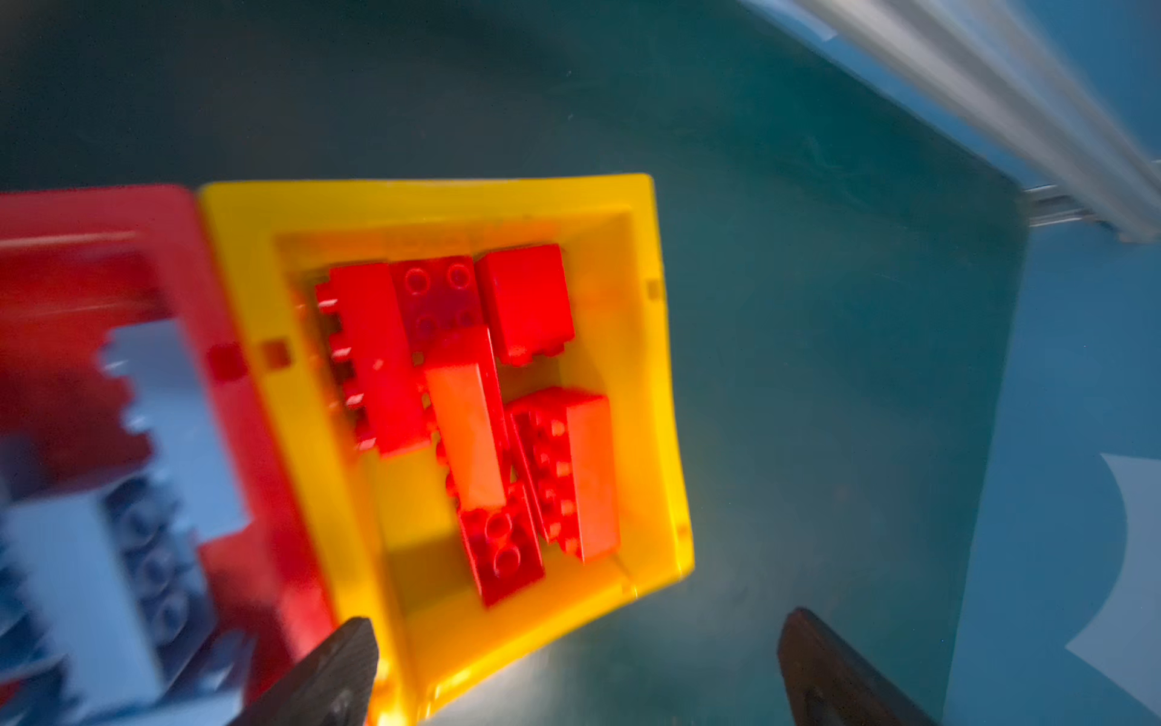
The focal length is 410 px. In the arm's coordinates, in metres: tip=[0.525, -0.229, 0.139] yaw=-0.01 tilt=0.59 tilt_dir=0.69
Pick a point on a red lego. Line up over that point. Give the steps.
Red lego: pixel (522, 276)
Spot straight below the gripper: (483, 501)
Gap right in the picture ≈ 0.020 m
Gap up in the picture ≈ 0.084 m
Picture right, in the arm's axes = (cos(yaw), sin(yaw)) = (cos(-0.01), sin(-0.01)) = (1.000, -0.010)
Picture up, in the arm's axes = (-sin(yaw), cos(yaw)) = (0.010, 1.000)
Move = gap right × picture right + gap up × picture up = 0.020 × (1.000, -0.010) + 0.084 × (0.010, 1.000) = (0.021, 0.084) m
Target = tip + move = (0.525, -0.229) + (0.021, 0.084) = (0.546, -0.145) m
Distance to move = √(0.021² + 0.084²) = 0.087 m
Lined up before the move (within 0.02 m)? 0.087 ≥ 0.02, so no
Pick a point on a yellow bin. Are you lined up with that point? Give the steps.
Yellow bin: pixel (288, 230)
Spot straight below the gripper: (483, 501)
Gap right in the picture ≈ -0.055 m
Gap up in the picture ≈ 0.085 m
Picture right, in the arm's axes = (cos(yaw), sin(yaw)) = (cos(-0.01), sin(-0.01)) = (1.000, -0.010)
Picture up, in the arm's axes = (-sin(yaw), cos(yaw)) = (0.010, 1.000)
Move = gap right × picture right + gap up × picture up = -0.055 × (1.000, -0.010) + 0.085 × (0.010, 1.000) = (-0.054, 0.086) m
Target = tip + move = (0.525, -0.229) + (-0.054, 0.086) = (0.471, -0.143) m
Distance to move = √((-0.054)² + 0.086²) = 0.102 m
Lined up (within 0.02 m)? 0.102 ≥ 0.02, so no
